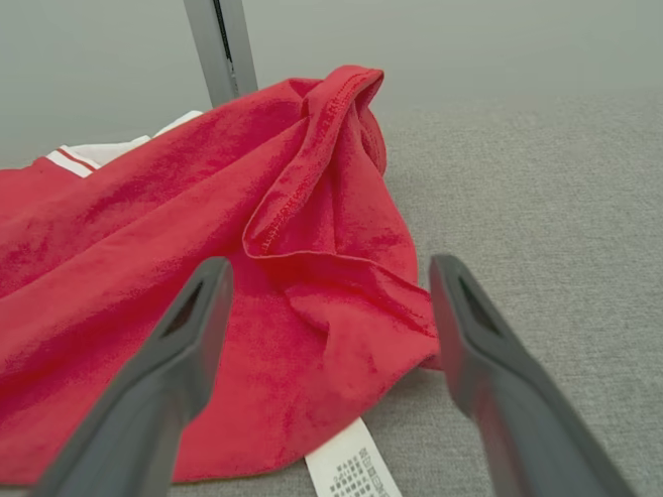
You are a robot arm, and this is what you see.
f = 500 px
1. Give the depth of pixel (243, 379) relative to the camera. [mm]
206mm.
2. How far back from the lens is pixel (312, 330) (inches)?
8.7in.
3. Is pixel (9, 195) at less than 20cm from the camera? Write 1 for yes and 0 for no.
0
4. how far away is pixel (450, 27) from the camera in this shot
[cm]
65.0cm.
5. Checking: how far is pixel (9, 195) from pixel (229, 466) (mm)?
274mm.
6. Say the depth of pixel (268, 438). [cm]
18.7cm.
